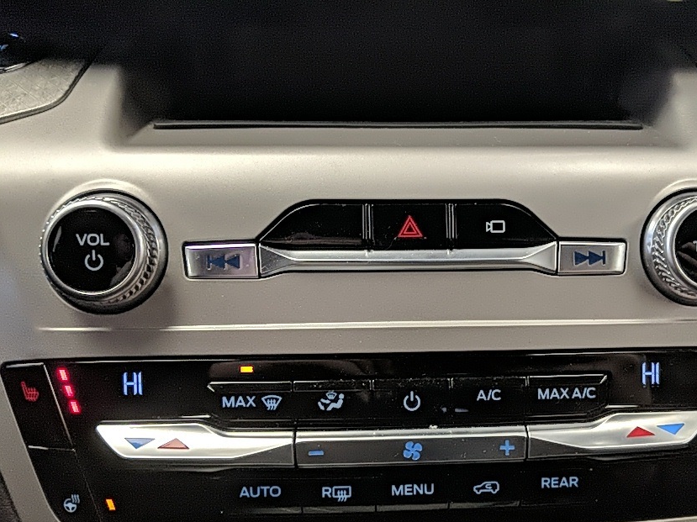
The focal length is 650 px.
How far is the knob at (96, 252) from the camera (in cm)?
21.2
